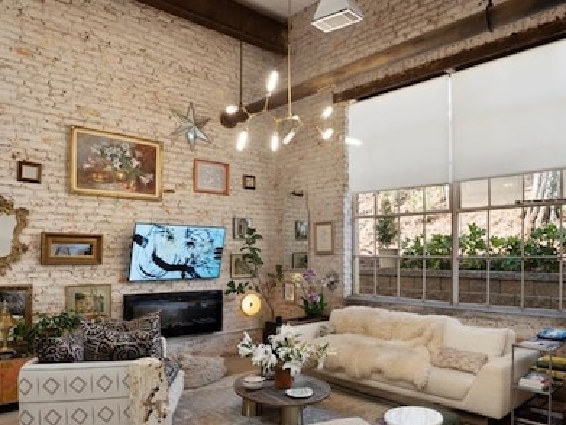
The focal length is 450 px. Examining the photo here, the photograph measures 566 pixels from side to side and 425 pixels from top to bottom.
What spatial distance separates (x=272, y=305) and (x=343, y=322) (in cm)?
218

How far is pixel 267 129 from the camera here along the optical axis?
799 cm

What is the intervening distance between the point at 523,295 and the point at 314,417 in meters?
2.68

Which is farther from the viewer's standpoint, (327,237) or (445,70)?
(327,237)

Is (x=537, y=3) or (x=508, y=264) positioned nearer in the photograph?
(x=537, y=3)

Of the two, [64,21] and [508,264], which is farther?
[64,21]

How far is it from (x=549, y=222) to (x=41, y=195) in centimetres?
589

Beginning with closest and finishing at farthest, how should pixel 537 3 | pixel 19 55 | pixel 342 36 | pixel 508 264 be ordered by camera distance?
pixel 537 3, pixel 508 264, pixel 19 55, pixel 342 36

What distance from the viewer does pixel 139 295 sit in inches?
250

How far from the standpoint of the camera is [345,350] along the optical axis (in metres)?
4.93

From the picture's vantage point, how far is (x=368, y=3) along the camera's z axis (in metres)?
6.58

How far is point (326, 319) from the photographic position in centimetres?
659

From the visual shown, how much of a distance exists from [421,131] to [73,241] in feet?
15.2

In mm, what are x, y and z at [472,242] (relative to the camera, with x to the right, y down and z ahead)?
(2338, 373, 5278)

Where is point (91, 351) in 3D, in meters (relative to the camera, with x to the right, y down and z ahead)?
(-1.58, 1.18, 3.94)

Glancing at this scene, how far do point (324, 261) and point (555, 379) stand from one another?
3831 millimetres

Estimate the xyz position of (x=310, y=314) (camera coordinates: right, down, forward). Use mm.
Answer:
(430, 1535, 6692)

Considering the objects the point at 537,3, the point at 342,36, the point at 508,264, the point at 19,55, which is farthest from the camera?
the point at 342,36

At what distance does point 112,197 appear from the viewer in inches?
249

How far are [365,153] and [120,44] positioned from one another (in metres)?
3.59

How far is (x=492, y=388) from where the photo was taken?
3.63 metres

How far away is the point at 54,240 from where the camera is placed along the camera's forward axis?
5.83m

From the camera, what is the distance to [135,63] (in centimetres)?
664
